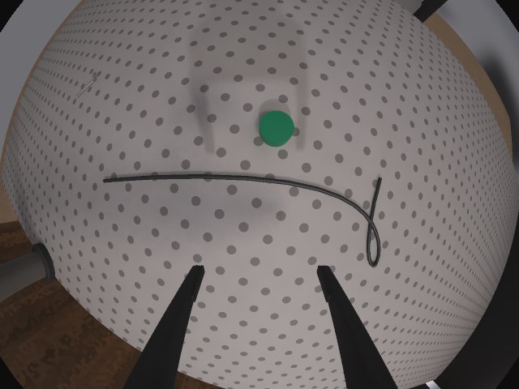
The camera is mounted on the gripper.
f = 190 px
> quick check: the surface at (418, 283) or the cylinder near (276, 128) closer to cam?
cylinder near (276, 128)
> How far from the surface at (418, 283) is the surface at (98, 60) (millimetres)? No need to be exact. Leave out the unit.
709
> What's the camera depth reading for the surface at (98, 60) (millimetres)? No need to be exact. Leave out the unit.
196
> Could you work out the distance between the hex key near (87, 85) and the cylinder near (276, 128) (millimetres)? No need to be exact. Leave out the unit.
337
